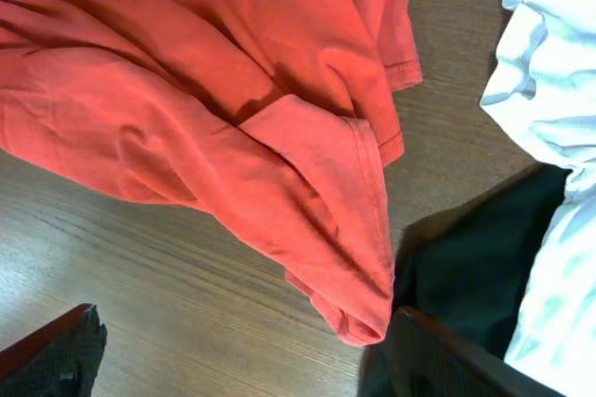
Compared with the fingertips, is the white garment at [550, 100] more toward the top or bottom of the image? The white garment at [550, 100] is nearer the top of the image than the fingertips.
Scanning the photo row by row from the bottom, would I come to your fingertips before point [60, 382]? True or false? False.
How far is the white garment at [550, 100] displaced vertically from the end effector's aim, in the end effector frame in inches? Estimate: 0.9 in up.
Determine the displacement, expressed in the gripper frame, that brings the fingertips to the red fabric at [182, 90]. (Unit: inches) The red fabric is 1.9 in to the left, 0.8 in up and 8.3 in forward.
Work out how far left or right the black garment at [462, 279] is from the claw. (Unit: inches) Roughly 5.9 in to the right.
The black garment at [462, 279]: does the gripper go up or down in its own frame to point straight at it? In the tool frame, the vertical direction toward the black garment at [462, 279] is down.
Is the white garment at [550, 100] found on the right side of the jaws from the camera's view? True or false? true
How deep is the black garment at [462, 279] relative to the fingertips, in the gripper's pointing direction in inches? Close to 5.5 in.
